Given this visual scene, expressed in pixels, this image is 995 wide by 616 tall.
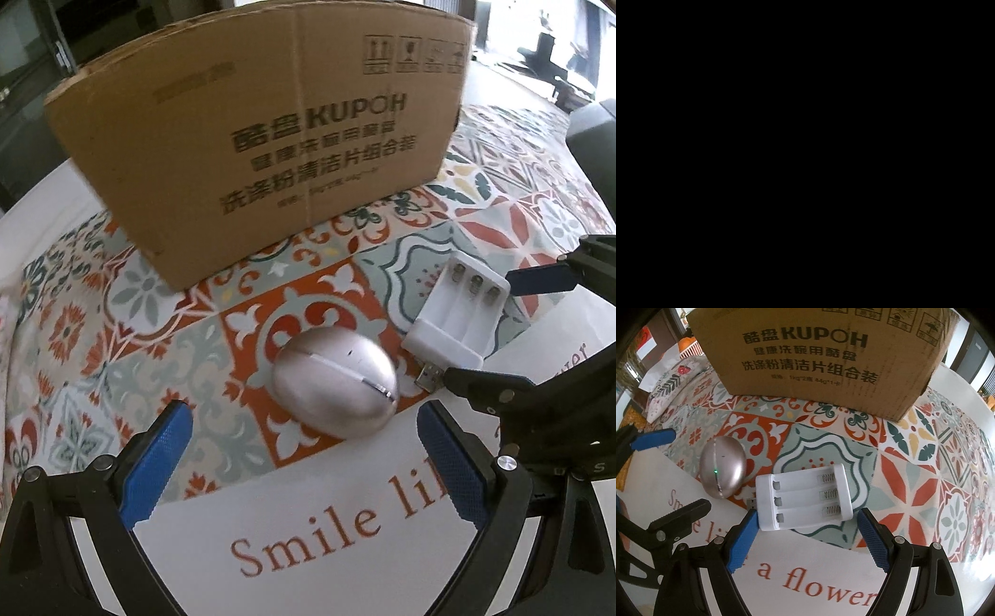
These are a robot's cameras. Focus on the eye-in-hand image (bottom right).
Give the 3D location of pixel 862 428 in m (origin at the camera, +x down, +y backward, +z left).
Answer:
(-0.045, -0.143, -0.057)

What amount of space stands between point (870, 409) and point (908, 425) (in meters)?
0.057

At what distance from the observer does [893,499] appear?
11.8cm

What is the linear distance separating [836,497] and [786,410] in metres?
0.111

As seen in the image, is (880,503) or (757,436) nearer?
(880,503)

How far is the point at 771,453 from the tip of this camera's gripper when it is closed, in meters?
0.065

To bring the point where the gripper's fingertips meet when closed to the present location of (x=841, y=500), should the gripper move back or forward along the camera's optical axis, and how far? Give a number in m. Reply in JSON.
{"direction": "back", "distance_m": 0.023}

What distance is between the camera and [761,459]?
13.8cm

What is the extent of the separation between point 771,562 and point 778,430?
128 millimetres

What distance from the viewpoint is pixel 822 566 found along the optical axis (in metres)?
0.105

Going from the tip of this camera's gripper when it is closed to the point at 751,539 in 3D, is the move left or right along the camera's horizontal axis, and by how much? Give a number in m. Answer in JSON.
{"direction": "left", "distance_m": 0.040}

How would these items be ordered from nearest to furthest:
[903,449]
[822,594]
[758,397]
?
[822,594] → [903,449] → [758,397]

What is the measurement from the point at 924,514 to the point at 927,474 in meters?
0.044

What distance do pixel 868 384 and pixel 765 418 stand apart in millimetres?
114

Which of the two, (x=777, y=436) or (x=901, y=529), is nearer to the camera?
(x=901, y=529)

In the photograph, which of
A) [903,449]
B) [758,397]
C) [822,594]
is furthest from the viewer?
[758,397]

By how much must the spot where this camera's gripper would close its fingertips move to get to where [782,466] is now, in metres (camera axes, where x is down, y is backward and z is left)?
(-0.041, -0.005, 0.024)

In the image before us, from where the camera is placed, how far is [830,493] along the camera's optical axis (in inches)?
4.44

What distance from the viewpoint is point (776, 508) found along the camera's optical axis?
0.108 meters

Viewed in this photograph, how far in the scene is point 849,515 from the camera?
104mm

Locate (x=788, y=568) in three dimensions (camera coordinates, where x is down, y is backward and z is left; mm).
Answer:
(84, -106, 16)

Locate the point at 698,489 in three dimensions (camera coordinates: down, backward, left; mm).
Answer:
(21, -134, 127)

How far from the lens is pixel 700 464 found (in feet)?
0.379

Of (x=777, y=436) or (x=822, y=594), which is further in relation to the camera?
(x=777, y=436)

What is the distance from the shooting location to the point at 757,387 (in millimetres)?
148

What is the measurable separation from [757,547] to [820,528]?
60 mm

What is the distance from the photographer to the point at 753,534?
9.4 cm
